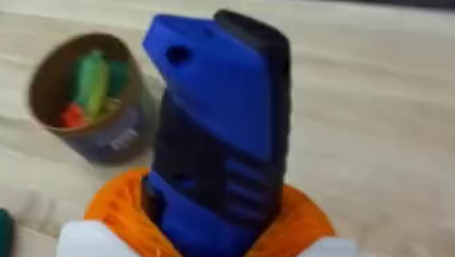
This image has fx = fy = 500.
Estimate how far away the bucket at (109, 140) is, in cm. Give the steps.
Real span ≈ 16.2 cm
Opposite edges: (51, 52), (144, 146)
Apparent span = sqrt((144 - 51)^2 + (146 - 52)^2) = 132 px
Distance = focal length * real span / apparent span = 500 * 16.2 / 132 = 61.4 cm
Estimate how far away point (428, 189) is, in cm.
51.6
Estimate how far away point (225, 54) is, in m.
0.146
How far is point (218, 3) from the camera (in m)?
0.716
